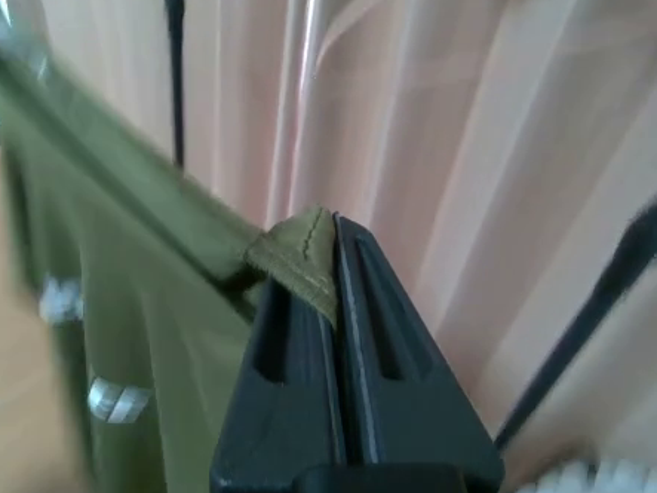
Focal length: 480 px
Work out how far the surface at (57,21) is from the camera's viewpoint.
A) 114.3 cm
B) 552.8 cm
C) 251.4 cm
A
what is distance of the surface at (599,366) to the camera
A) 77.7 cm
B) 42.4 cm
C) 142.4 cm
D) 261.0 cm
A
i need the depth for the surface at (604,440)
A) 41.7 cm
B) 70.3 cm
B
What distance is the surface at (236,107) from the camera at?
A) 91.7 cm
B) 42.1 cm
A
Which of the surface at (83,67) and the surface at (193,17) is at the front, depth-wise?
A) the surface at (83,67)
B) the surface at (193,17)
B
